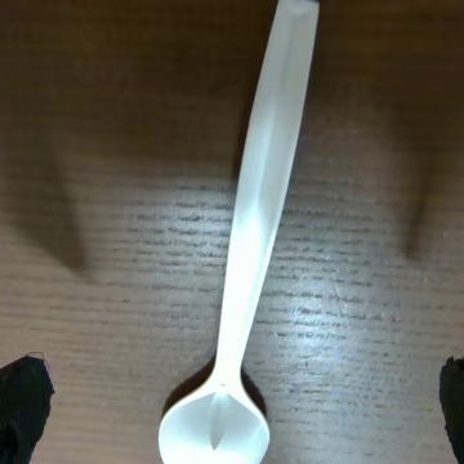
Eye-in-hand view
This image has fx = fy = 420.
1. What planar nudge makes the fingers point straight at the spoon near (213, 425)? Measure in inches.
Adjust 0.3 in to the left and 1.8 in down.
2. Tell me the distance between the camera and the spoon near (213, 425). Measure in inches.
The camera is 5.4 in from the spoon near (213, 425).
